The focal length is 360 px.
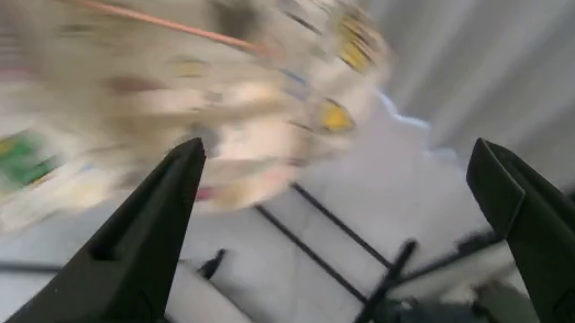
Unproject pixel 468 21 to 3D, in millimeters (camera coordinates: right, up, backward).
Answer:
(538, 416, -1007)

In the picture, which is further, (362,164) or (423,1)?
(362,164)

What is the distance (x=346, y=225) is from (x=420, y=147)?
459mm

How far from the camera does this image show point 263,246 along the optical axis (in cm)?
110.2

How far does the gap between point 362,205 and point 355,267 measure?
0.722ft

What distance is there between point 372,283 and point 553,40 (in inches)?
33.86

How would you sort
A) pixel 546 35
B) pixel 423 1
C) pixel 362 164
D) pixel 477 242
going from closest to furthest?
pixel 477 242
pixel 546 35
pixel 423 1
pixel 362 164

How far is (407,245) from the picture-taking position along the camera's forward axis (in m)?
1.167

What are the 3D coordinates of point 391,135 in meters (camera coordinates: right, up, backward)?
(0.413, 0.103, -1.375)

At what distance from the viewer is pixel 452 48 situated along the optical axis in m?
1.093

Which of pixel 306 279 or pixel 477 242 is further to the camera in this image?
pixel 306 279

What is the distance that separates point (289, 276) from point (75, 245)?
603 mm

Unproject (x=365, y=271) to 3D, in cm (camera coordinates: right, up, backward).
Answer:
(25.1, -35.2, -111.9)

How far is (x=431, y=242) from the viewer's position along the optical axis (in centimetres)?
121.4

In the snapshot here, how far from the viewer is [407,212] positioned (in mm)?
1249

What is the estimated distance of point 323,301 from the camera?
1.058 metres

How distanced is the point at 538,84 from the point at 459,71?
0.236 meters

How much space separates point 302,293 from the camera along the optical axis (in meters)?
1.059

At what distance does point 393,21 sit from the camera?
1187 mm

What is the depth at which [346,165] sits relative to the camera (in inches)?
51.07

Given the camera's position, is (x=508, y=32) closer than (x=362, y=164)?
Yes

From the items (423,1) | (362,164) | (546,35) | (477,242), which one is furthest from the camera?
(362,164)

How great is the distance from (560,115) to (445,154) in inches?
16.79
